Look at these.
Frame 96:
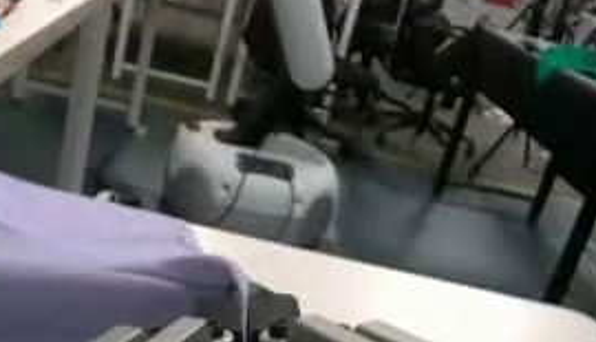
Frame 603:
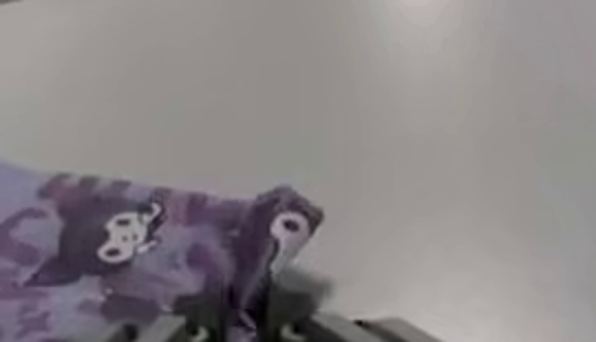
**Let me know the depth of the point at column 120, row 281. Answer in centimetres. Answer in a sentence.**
The estimated depth of the point at column 120, row 281 from the camera is 26 cm.

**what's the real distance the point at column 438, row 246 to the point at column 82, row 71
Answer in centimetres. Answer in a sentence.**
The 3D distance between the point at column 438, row 246 and the point at column 82, row 71 comes to 26 cm.

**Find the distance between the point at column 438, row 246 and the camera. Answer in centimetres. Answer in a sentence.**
The estimated depth of the point at column 438, row 246 from the camera is 24 cm.

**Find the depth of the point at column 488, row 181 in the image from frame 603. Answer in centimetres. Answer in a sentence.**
The photo places the point at column 488, row 181 in the image from frame 603 at a depth of 26 cm.

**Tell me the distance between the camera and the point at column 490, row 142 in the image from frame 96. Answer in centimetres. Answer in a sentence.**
Measured from the camera, the point at column 490, row 142 in the image from frame 96 is 421 cm away.

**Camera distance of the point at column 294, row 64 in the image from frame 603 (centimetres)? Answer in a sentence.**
The camera depth at the point at column 294, row 64 in the image from frame 603 is 36 cm.

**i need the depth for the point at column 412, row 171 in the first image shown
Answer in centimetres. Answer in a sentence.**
The camera is separated from the point at column 412, row 171 in the first image shown by 353 cm.

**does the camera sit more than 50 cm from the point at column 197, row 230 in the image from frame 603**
no

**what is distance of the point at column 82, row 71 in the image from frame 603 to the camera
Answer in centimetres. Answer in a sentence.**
The point at column 82, row 71 in the image from frame 603 appears at a camera distance of 41 cm.

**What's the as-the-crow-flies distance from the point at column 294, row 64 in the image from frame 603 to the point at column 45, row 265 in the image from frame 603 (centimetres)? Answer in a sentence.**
The segment joining the point at column 294, row 64 in the image from frame 603 and the point at column 45, row 265 in the image from frame 603 has a length of 16 cm.

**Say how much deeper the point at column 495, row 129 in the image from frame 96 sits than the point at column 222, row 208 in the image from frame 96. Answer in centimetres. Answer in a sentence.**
Depth-wise, the point at column 495, row 129 in the image from frame 96 exceeds the point at column 222, row 208 in the image from frame 96 by 230 cm.

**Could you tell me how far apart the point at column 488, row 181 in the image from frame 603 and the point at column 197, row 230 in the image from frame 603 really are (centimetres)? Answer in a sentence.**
Measured point to point, the point at column 488, row 181 in the image from frame 603 and the point at column 197, row 230 in the image from frame 603 are 10 cm apart.

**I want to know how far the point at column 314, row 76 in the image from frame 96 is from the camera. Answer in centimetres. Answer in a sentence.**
The z-distance from the camera to the point at column 314, row 76 in the image from frame 96 is 223 cm.

